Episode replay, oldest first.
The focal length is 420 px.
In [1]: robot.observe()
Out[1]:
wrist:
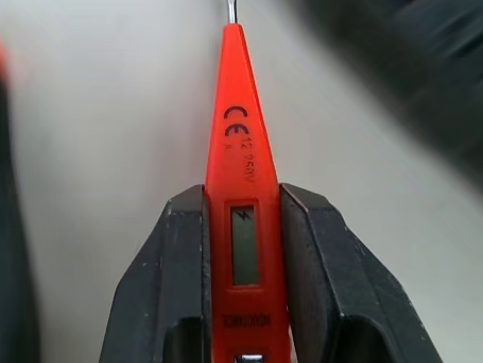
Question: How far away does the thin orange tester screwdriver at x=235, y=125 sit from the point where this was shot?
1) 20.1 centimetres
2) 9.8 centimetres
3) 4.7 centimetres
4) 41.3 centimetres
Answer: 2

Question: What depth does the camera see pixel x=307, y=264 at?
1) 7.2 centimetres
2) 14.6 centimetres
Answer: 1

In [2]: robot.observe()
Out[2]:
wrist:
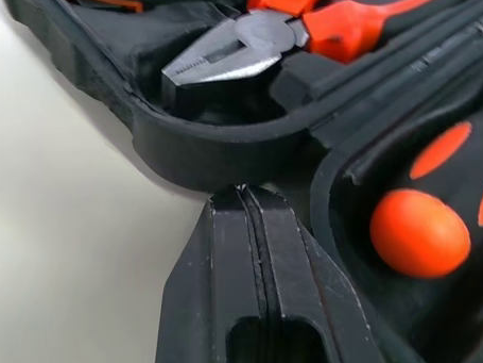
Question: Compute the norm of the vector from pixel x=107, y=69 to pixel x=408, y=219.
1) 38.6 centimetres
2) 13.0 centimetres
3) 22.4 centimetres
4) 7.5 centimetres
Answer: 4

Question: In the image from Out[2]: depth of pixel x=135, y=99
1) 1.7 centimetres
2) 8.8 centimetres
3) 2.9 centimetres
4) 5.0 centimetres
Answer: 2

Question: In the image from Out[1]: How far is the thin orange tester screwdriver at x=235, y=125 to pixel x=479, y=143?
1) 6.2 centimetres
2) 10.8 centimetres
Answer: 1

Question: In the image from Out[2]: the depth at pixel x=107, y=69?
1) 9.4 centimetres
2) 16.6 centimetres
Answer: 1

